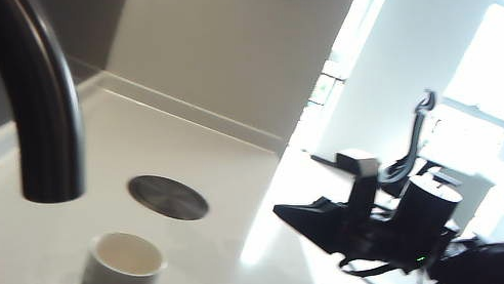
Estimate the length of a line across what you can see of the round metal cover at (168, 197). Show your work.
True size ≈ 16.5 cm
Endpoints: (127, 184), (208, 211)
Size in pixels = √((208 − 127)² + (211 − 184)²) = 85 px
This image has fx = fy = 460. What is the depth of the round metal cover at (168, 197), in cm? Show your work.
Distance = focal length × true size / size in pixels = 460 × 16.5 / 85 = 89.3 cm
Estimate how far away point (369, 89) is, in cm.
381.9
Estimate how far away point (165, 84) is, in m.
1.363
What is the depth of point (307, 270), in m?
0.833
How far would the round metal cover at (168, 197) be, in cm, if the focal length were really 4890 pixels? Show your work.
Distance = focal length × true size / size in pixels = 4890 × 16.5 / 85 = 949.2 cm
